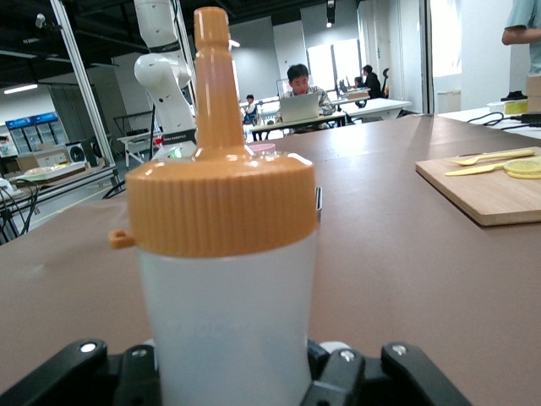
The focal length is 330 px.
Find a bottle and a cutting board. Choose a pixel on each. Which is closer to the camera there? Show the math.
Bottle: pixel (222, 232), depth ≈ 7.6 cm
Cutting board: pixel (496, 199), depth ≈ 44.6 cm
Compare the depths: 7.6 < 44.6
Closer: bottle
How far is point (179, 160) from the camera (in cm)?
8.4
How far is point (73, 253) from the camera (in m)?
0.573
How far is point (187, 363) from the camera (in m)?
0.083
